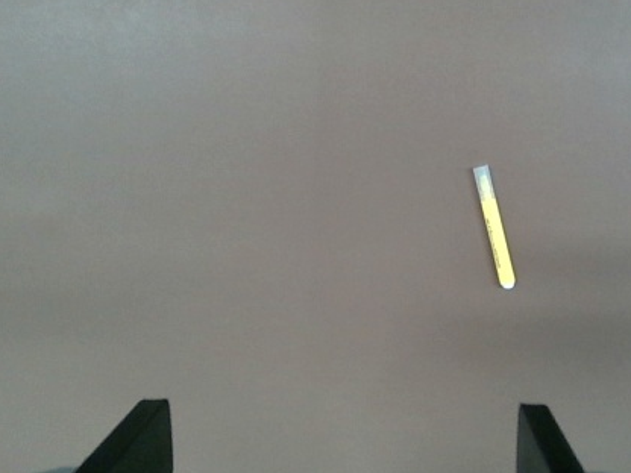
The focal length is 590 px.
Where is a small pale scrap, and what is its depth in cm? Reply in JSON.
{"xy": [484, 181], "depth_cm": 60.7}
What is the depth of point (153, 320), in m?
0.618
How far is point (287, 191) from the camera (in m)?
0.602
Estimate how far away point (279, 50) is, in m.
0.579
